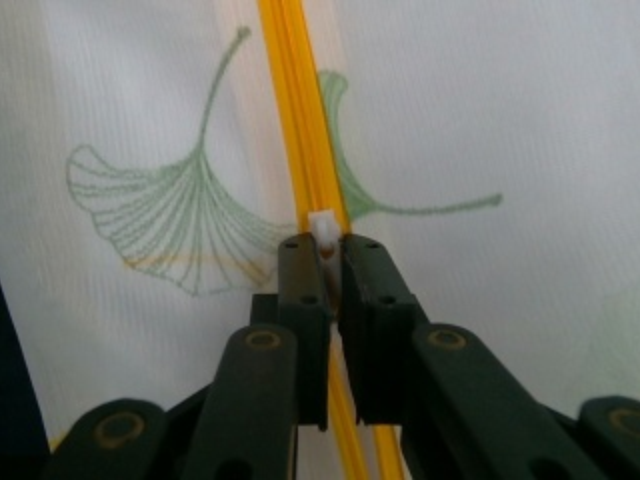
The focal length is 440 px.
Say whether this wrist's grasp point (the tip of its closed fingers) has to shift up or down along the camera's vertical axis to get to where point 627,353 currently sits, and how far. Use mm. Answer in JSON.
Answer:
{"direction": "down", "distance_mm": 29}

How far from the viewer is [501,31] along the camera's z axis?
12.1cm

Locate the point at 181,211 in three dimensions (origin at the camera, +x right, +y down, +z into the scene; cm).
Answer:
(-3.1, -0.6, 9.5)

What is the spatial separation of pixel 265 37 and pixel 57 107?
0.159 feet

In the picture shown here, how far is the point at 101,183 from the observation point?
9.2 centimetres

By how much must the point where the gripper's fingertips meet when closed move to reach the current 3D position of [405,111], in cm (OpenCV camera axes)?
(2.2, -4.2, 0.9)

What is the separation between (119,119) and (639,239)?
0.487 feet

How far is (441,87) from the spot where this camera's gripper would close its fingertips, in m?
0.060

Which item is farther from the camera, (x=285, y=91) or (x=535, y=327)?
(x=535, y=327)

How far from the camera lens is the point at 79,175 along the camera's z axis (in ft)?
0.301

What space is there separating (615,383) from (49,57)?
18.1 cm

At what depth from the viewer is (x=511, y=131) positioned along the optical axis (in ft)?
0.416

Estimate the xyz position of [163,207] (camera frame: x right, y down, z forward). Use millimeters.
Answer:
(-35, -7, 94)

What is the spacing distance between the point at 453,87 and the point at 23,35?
10.8cm

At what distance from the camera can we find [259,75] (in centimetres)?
9.8

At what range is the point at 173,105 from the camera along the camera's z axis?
95mm

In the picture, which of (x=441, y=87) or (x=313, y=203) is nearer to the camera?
(x=313, y=203)

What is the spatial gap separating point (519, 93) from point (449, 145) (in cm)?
2.5

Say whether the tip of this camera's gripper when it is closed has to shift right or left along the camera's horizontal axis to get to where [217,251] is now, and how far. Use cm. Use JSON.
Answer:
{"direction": "left", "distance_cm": 2.5}

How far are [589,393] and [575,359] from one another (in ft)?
0.037

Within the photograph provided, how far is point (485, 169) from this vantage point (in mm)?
125

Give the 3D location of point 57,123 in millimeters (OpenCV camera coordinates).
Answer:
(-58, -26, 91)

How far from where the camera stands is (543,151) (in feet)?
0.421

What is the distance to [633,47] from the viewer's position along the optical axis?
0.415 ft

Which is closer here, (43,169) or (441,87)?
(43,169)
